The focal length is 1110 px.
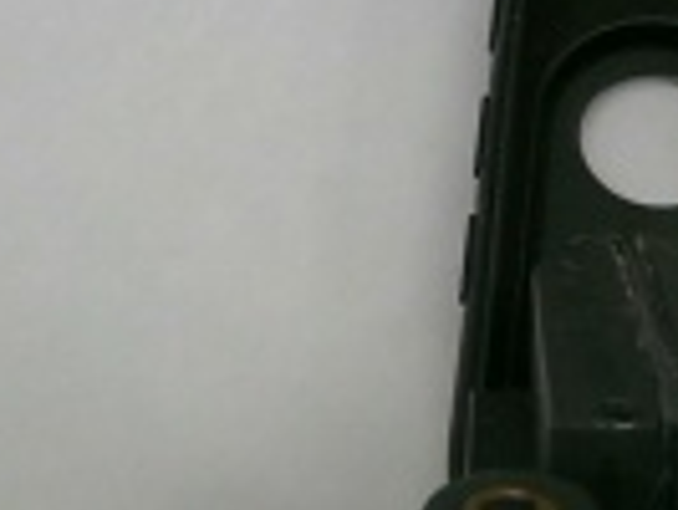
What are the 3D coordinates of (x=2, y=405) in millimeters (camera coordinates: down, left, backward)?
(15, 34, -120)

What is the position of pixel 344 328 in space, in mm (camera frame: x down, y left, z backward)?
(8, -1, -117)

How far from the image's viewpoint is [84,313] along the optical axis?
0.123m

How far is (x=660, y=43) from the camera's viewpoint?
12.5 centimetres

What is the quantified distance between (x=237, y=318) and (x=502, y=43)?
0.043 meters

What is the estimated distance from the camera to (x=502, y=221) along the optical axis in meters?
0.115

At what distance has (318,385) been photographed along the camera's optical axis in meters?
0.115

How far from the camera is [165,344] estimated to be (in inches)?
4.73

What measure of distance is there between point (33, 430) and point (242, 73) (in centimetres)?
4.5

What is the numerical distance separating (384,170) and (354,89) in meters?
0.011

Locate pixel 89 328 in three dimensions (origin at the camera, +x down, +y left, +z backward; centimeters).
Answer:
(0.8, 2.5, -12.2)

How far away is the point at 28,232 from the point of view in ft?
0.420

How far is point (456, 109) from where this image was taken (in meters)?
0.125

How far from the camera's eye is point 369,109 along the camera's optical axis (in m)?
0.127

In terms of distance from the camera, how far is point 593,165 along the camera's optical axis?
118 mm

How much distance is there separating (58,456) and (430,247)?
0.142 feet
